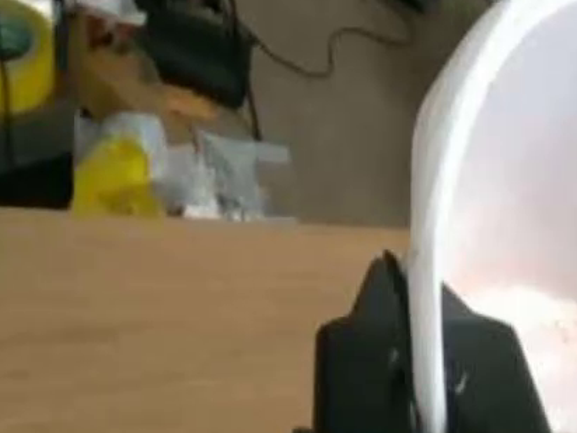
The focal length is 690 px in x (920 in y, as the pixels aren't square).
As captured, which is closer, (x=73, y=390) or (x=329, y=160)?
(x=73, y=390)

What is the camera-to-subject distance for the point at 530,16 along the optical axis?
0.16 metres

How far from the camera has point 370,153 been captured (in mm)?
2283

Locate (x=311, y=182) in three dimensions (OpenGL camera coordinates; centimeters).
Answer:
(7.7, 7.5, -210.7)

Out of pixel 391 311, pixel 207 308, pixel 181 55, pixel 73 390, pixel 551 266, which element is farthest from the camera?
pixel 181 55

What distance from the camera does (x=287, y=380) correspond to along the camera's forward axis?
64.6cm

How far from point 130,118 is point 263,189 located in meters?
0.44

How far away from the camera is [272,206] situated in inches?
78.25

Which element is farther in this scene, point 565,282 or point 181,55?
point 181,55

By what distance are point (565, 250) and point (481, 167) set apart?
0.05m

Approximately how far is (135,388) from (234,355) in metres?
0.10

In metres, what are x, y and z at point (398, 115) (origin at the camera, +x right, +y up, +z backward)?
(0.400, 0.269, -2.449)

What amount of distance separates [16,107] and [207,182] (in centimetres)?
90.3

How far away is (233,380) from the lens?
0.63 metres

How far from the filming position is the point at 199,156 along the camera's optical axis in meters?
1.85

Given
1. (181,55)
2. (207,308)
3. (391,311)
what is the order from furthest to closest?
1. (181,55)
2. (207,308)
3. (391,311)

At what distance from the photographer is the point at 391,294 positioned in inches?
5.28

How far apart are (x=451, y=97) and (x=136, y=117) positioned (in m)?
1.66

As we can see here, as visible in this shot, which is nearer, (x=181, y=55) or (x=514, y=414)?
(x=514, y=414)

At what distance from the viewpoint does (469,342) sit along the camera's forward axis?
12.0 cm

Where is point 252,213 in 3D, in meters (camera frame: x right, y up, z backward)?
(-0.091, 0.004, -1.876)

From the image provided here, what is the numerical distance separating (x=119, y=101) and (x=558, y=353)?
1686mm

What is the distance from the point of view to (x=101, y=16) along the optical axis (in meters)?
1.76
